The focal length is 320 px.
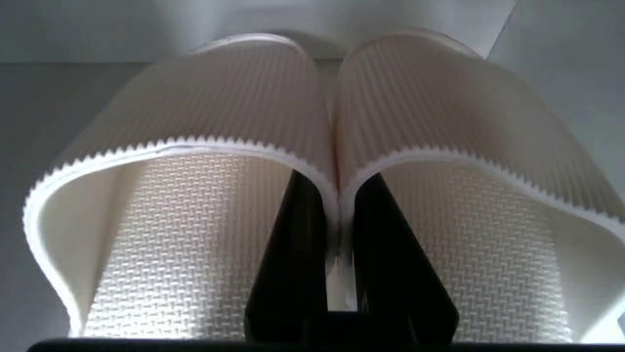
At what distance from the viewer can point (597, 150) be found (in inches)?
8.32

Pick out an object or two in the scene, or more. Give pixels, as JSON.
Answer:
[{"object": "white slippers", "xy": [376, 112]}]

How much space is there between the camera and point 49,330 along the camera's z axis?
0.560 ft
